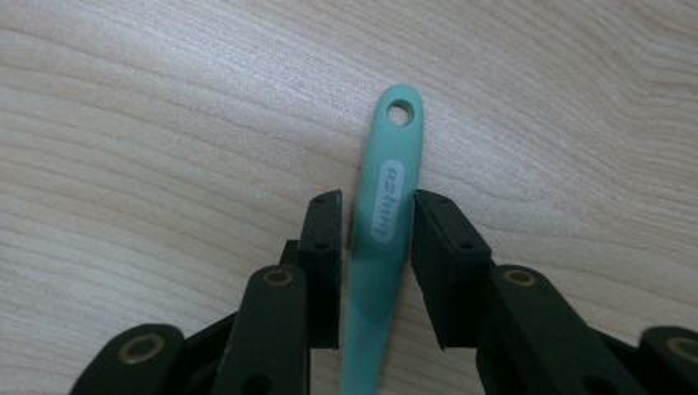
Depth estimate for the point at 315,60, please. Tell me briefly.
The z-distance from the camera to the point at 315,60 is 110 mm.
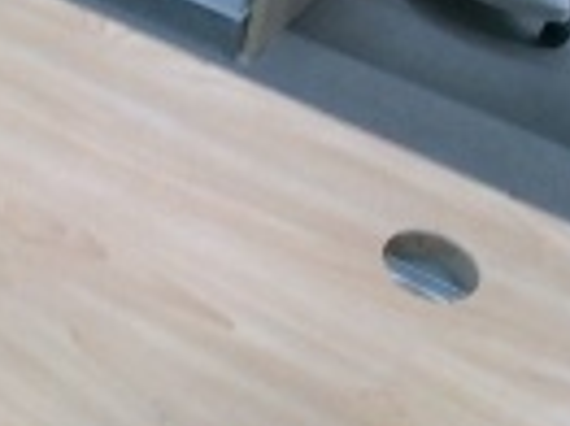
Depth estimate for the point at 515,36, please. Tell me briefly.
The z-distance from the camera to the point at 515,36 is 2028 mm.
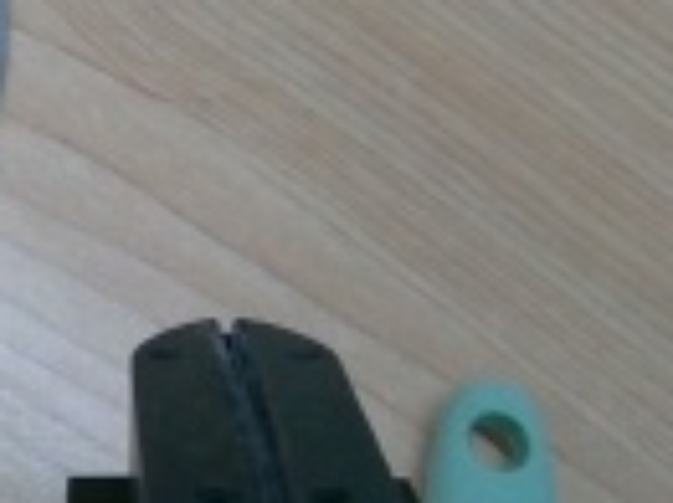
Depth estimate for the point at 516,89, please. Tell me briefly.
The z-distance from the camera to the point at 516,89 is 176 mm.
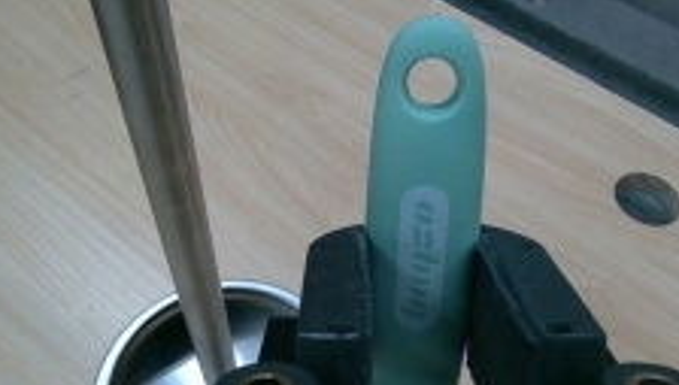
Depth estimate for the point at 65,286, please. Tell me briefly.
The z-distance from the camera to the point at 65,286 is 410 mm.
